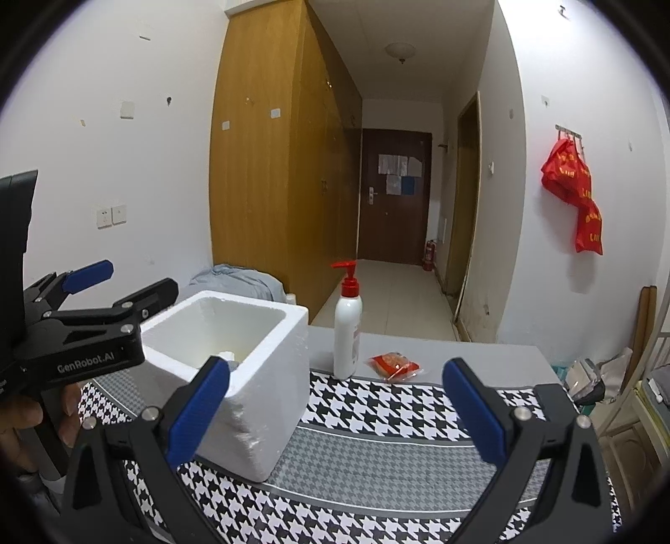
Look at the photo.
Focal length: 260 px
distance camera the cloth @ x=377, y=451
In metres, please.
About 0.28 meters

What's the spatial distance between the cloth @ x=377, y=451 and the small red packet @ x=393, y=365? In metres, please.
About 0.17 meters

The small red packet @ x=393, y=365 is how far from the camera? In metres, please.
About 0.42 meters

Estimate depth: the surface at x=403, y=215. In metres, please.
About 3.62 meters

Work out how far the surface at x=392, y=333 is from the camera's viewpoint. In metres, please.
About 1.99 meters

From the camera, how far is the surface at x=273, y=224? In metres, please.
About 1.45 meters

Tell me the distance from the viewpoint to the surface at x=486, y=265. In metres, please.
About 1.51 meters

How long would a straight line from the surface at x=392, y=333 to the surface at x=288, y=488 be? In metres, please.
About 1.84 meters

